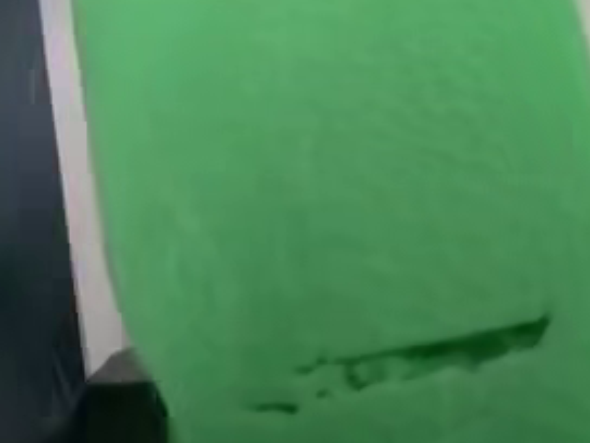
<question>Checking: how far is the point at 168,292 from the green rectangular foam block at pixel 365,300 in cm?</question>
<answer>About 1.7 cm.</answer>
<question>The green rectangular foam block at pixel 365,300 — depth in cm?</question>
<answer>About 6.7 cm.</answer>
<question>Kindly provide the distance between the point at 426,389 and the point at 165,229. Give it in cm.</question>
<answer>About 2.5 cm.</answer>
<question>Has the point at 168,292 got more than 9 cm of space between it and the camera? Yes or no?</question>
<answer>No.</answer>
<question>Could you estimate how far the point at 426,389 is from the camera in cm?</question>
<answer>About 6.5 cm.</answer>
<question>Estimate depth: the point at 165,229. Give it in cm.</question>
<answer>About 7.2 cm.</answer>
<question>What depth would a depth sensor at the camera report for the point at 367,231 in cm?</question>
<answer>About 6.8 cm.</answer>
